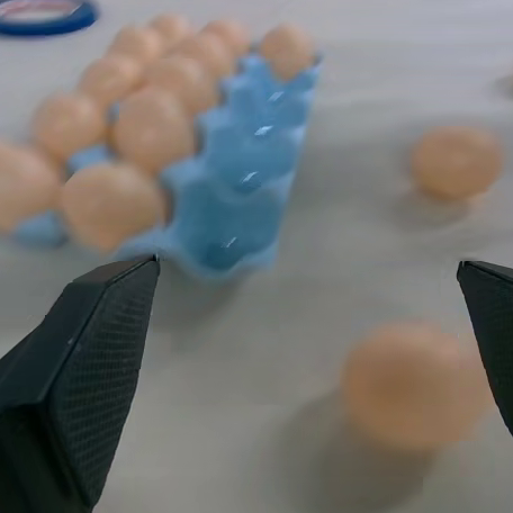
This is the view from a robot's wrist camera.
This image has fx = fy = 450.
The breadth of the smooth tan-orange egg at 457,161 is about 4 centimetres.
